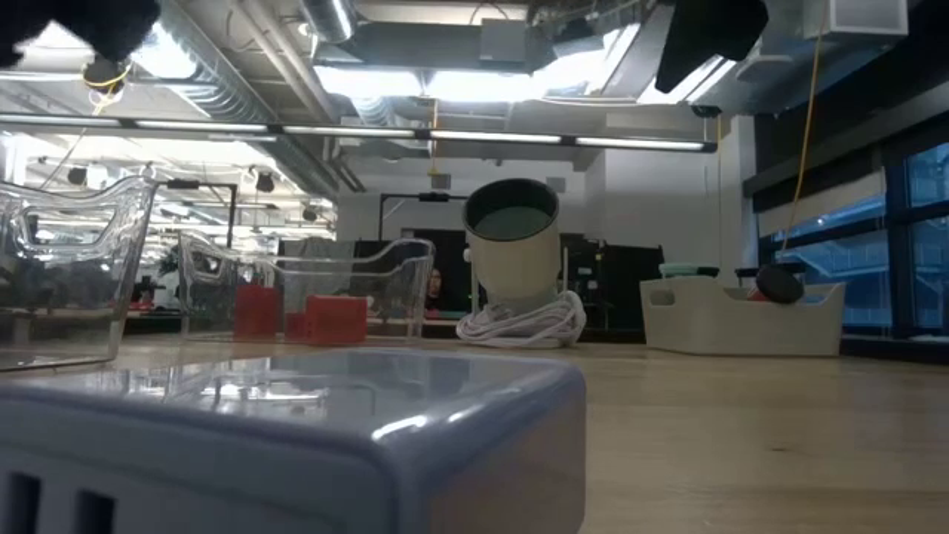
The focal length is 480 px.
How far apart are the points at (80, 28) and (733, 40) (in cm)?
42.6
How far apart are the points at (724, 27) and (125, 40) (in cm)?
39.5
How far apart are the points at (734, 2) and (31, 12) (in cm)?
41.7
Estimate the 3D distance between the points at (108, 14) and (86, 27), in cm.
3.3
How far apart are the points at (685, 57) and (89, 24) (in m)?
0.385
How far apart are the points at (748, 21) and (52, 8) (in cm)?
46.3
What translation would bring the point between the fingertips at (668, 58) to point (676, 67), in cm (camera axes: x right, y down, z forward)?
1.9, -0.8, 3.2
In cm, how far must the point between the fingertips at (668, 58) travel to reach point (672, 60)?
4.1
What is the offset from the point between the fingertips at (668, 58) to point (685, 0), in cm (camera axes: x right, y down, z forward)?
-0.6, -1.4, -3.9
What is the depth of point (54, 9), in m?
0.294
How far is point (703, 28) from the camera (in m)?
0.336
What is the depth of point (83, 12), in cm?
29.0
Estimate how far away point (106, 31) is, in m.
0.302
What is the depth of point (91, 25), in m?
0.300
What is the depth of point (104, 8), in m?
0.282
